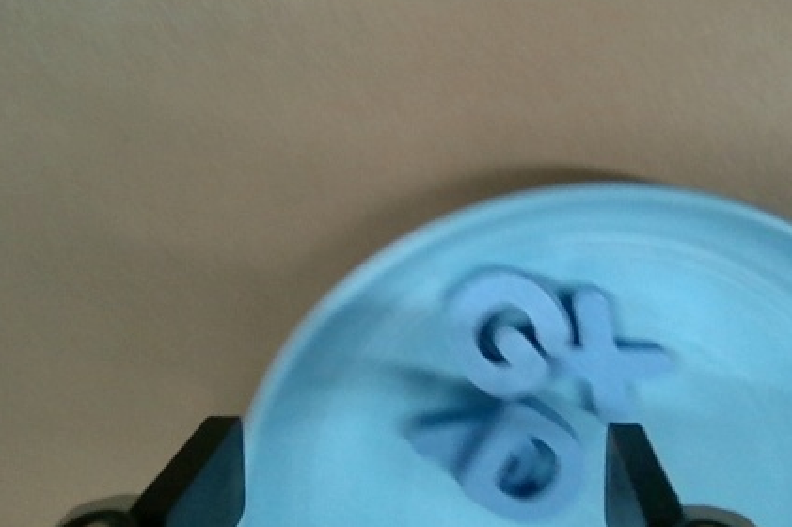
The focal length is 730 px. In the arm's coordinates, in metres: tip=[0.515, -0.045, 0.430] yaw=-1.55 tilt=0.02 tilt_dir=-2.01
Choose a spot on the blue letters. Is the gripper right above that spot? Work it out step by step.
Blue letters: pixel (531, 390)
Where the gripper would land: (432, 390)
Error right in the image ≈ 0.028 m
Error up in the image ≈ 0.001 m
Image right, in the arm's axes = (cos(yaw), sin(yaw)) = (cos(-1.55), sin(-1.55)) = (0.021, -1.000)
Image up, in the arm's axes = (-sin(yaw), cos(yaw)) = (1.000, 0.021)
Move = error right × image right + error up × image up = 0.028 × (0.021, -1.000) + 0.001 × (1.000, 0.021) = (0.002, -0.028) m
New position = tip + move = (0.515, -0.045) + (0.002, -0.028) = (0.517, -0.073) m
Distance to move = √(0.002² + (-0.028)²) = 0.028 m
Lined up (within 0.02 m)? 0.028 ≥ 0.02, so no
